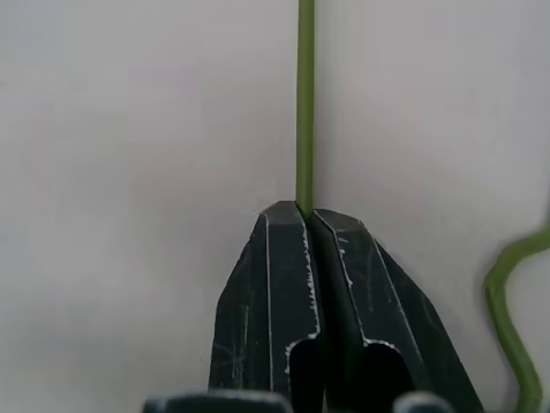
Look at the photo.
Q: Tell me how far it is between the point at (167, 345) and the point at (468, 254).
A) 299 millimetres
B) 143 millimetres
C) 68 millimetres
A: C
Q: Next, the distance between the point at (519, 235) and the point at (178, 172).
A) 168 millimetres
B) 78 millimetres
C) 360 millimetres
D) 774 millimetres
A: B
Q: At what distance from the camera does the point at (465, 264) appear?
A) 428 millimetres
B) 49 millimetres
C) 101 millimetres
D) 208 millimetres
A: C
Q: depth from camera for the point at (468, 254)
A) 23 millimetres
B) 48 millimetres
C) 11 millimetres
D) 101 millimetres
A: D
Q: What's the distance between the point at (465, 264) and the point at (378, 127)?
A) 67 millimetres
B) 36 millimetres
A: B
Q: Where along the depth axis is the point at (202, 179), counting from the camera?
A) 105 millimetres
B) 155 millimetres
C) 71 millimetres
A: A
